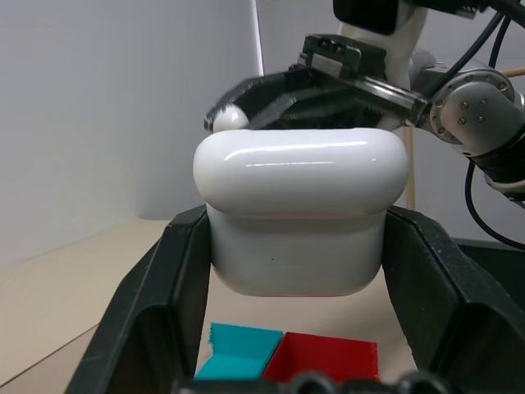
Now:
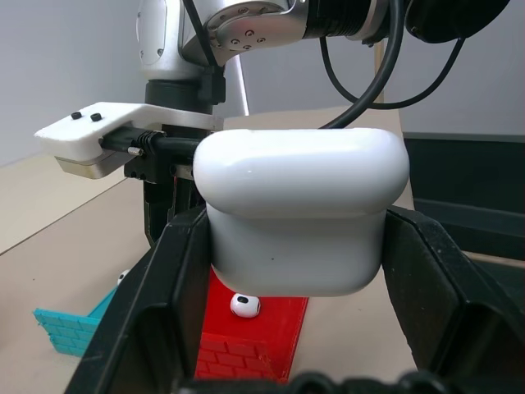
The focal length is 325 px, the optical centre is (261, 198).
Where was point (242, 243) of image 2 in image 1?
moved
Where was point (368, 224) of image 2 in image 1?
on the gripper
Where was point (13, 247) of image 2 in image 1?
[38, 356]
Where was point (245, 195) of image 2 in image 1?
moved
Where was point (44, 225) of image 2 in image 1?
[73, 330]
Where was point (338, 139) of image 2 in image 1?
on the gripper
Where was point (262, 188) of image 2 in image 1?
moved
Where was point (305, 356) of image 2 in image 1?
out of view
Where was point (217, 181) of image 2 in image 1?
moved
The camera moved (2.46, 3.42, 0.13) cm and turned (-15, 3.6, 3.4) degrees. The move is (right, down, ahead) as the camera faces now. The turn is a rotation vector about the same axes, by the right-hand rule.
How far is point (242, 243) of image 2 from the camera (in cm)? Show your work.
Same point in image 1: it moved, so can't triangulate
Depth ≈ 8.5 cm
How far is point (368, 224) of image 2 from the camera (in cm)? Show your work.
Same point in image 1: it moves with the camera, so can't triangulate
Depth ≈ 8.2 cm
